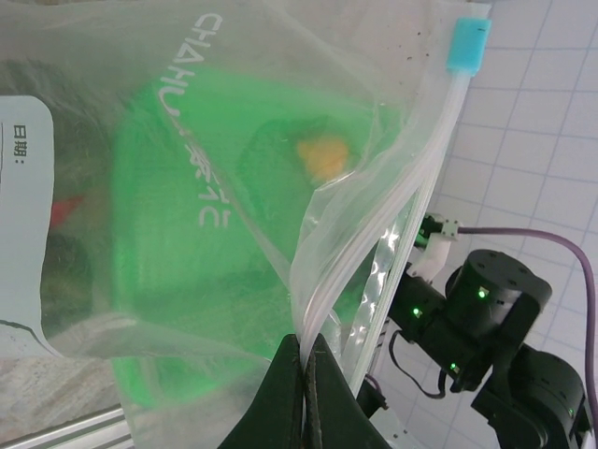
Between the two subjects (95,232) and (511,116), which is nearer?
(95,232)

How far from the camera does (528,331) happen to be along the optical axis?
0.291 m

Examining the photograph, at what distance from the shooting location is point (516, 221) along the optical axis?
0.664 meters

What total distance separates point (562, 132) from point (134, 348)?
2.375ft

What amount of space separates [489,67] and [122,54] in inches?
28.06

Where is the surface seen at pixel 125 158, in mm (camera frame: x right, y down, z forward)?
(-96, -38, 204)

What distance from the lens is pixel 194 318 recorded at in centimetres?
22.4

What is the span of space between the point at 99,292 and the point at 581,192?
2.344 feet

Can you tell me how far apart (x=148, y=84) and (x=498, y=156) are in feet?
2.192

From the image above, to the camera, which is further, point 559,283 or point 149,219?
point 559,283

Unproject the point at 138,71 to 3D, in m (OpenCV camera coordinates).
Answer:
(-0.089, -0.086, 0.202)

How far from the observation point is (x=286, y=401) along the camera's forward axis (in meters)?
0.062

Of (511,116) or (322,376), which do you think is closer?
(322,376)

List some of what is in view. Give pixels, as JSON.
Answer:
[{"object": "clear zipper", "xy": [439, 131]}]

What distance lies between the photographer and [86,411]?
13.92 inches

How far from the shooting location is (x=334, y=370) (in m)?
0.072

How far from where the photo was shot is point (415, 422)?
78.7 centimetres

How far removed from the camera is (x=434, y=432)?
76.1cm
